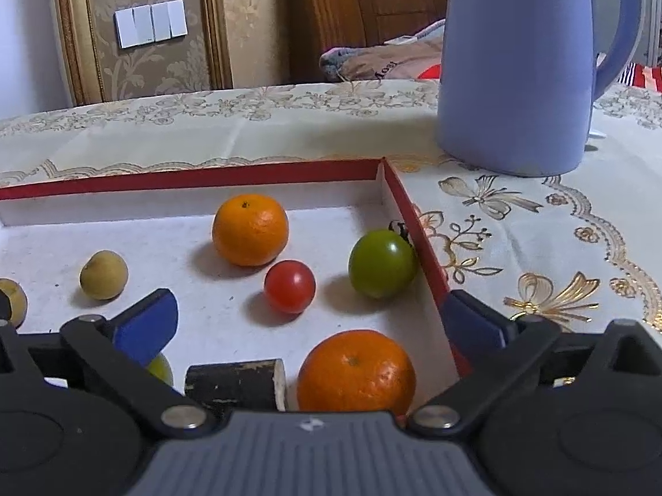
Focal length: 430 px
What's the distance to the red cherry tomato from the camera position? 19.9 cm
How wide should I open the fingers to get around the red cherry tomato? 2.5 cm
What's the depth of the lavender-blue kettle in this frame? 30.3 cm
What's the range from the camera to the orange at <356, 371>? 13.8 cm
